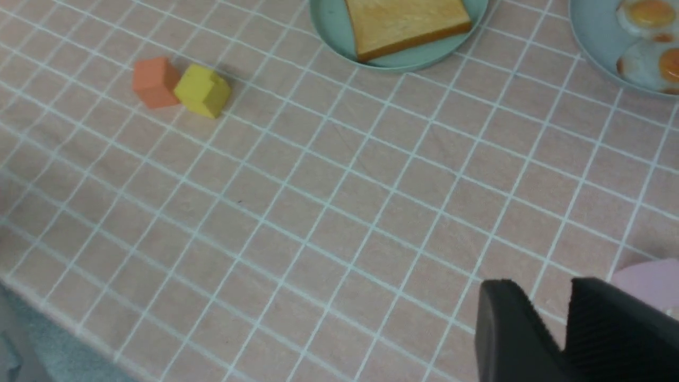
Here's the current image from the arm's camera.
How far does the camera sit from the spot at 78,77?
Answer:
~54.1 cm.
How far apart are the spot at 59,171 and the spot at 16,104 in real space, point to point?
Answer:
~11.4 cm.
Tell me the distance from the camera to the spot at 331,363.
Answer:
~39.6 cm.
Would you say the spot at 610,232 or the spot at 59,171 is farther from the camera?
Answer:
The spot at 59,171.
